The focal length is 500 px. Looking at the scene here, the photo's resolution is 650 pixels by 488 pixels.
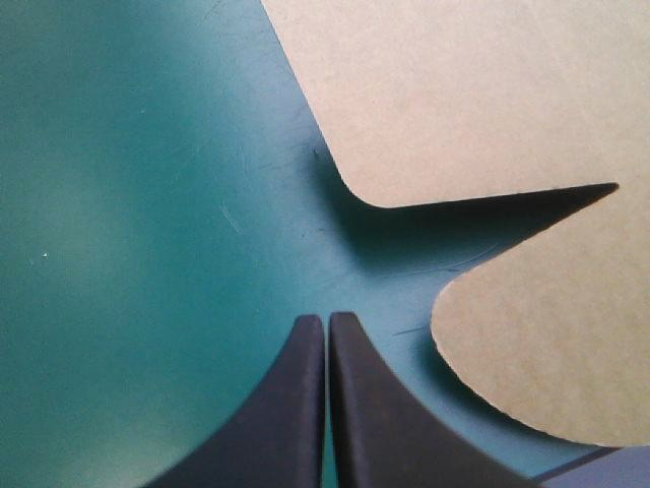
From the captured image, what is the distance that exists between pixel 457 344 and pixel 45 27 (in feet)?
0.99

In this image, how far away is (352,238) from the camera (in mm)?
243

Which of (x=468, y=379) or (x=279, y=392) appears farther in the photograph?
(x=468, y=379)

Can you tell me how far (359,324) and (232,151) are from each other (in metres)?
0.18

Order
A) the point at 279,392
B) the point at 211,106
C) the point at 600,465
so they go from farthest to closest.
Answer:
the point at 211,106 > the point at 600,465 > the point at 279,392

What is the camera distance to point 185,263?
246 millimetres

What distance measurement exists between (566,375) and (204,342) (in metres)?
0.15

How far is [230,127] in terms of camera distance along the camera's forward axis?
27.3 centimetres

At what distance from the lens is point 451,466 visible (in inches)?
2.41

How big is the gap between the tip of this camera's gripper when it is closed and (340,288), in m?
0.11

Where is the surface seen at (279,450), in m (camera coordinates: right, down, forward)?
(-0.005, 0.030, 0.066)

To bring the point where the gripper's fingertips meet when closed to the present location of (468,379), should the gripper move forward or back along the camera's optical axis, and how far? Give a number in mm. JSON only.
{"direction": "forward", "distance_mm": 79}

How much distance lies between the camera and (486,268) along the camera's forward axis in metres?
0.21

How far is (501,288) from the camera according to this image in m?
0.21

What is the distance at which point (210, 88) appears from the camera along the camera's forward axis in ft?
0.93

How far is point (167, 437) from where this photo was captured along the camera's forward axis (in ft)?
0.71

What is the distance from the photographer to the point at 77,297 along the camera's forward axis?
0.804 feet

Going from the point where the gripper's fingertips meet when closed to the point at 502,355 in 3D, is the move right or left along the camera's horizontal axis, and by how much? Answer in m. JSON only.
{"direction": "right", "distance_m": 0.071}

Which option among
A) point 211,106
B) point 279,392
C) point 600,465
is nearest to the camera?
point 279,392

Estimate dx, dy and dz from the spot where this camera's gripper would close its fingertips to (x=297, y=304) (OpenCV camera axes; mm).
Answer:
(-13, 8, 113)

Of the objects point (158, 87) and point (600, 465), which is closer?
point (600, 465)

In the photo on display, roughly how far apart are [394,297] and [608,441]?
0.10 metres

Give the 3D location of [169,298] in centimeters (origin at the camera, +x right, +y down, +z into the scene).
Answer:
(-7.2, 3.8, 24.0)

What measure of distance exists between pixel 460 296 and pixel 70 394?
0.18m

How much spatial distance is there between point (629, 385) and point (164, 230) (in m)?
0.21

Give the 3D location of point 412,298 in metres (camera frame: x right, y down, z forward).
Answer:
(0.042, 0.036, 0.229)
